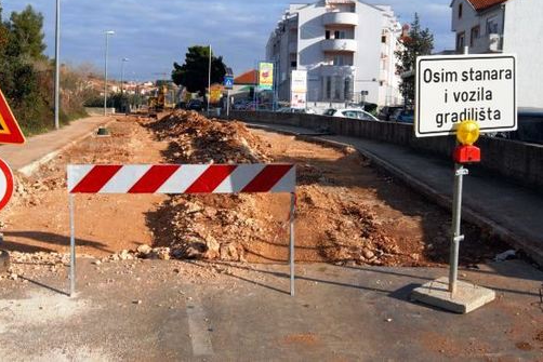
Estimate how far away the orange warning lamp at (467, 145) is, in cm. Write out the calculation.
Opposite edges: (467, 120), (467, 163)
Actual size ≈ 36.3 cm
Apparent size = 163 - 120 = 43 px
Focal length ≈ 660 px
Distance = focal length × actual size / apparent size = 660 × 36.3 / 43 = 557.2 cm
